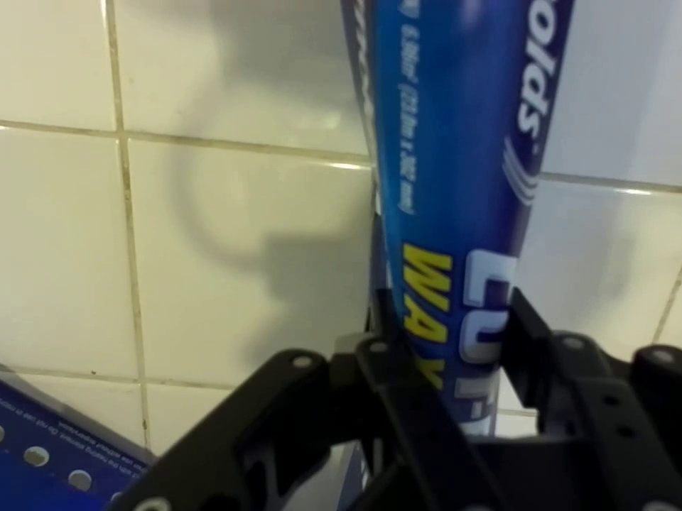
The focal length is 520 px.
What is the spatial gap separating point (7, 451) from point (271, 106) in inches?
7.03

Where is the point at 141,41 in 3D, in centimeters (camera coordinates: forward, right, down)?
(18.1, -6.8, -7.3)

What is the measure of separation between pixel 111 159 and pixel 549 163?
6.39 inches

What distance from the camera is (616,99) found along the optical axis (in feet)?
0.584

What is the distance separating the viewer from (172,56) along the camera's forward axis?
18.2cm

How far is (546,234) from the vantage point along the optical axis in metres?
0.200

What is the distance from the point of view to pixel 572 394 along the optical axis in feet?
0.333

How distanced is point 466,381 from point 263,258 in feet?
0.331

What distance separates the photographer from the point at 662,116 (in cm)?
17.9

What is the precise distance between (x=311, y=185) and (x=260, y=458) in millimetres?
119

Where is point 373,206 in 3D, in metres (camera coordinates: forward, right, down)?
(0.199, 0.012, -0.019)

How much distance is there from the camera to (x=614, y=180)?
18.9cm

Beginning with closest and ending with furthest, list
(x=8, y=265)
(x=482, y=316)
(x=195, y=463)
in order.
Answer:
(x=195, y=463) < (x=482, y=316) < (x=8, y=265)

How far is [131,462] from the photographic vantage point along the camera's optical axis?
0.828ft

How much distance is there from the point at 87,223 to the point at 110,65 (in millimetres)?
62

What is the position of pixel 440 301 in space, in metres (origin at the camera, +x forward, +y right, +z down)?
(0.128, 0.025, 0.012)

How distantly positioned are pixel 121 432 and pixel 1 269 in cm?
9.3

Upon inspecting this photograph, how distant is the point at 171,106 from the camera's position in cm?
18.9

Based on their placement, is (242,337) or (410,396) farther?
(242,337)

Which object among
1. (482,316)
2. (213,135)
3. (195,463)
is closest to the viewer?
(195,463)

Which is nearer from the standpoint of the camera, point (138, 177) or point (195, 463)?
point (195, 463)

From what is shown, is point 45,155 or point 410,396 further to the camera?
point 45,155

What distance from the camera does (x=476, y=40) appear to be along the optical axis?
9.2cm
